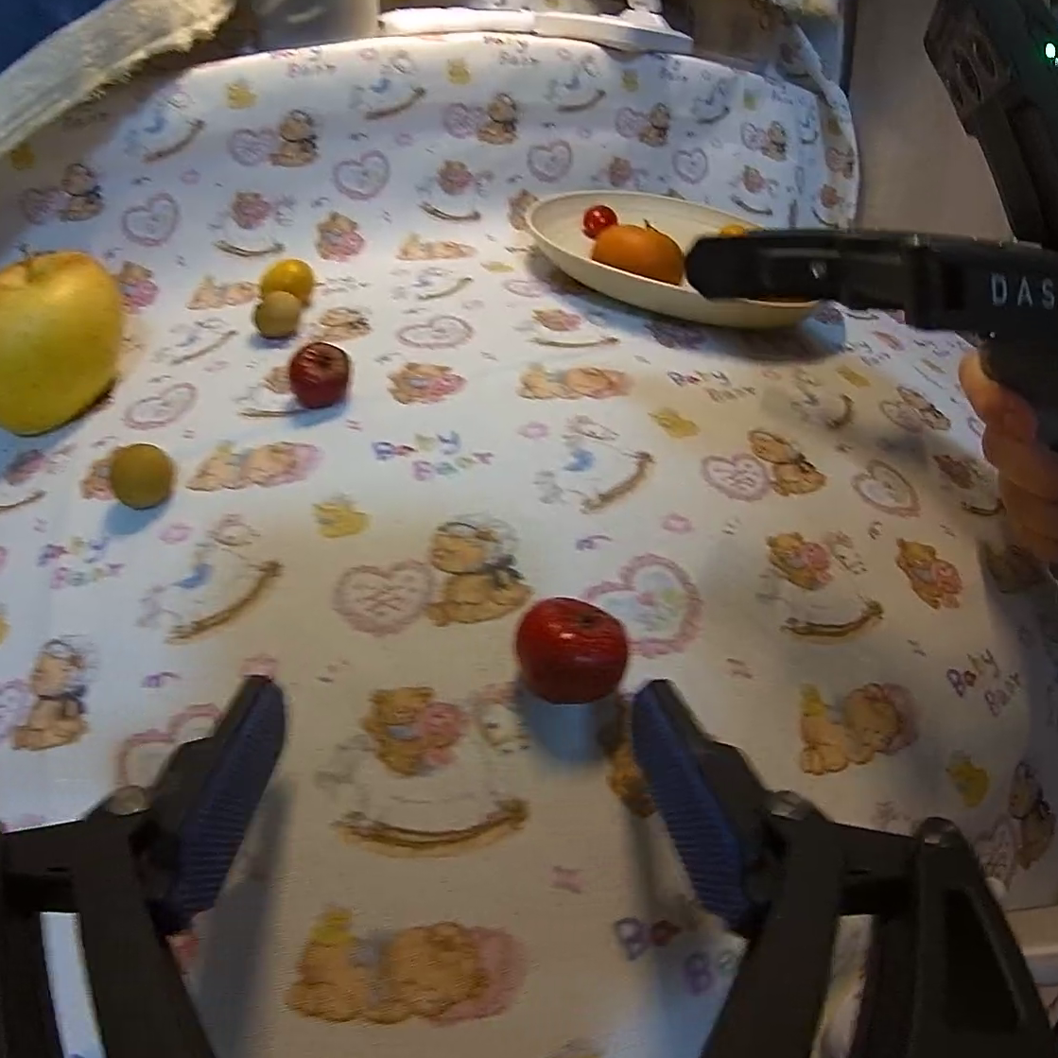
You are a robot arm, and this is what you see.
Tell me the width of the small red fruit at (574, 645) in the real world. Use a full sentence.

Width-wise, the small red fruit at (574, 645) comes in at 0.025 m.

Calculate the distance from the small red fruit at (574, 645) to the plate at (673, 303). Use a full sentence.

The plate at (673, 303) lies at a distance from the small red fruit at (574, 645) of about 0.200 m.

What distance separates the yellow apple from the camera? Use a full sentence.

Judging by eye, the yellow apple is 0.187 m from the camera.

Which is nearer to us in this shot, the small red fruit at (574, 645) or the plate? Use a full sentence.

Of the small red fruit at (574, 645) and the plate, nearest the camera position is the small red fruit.

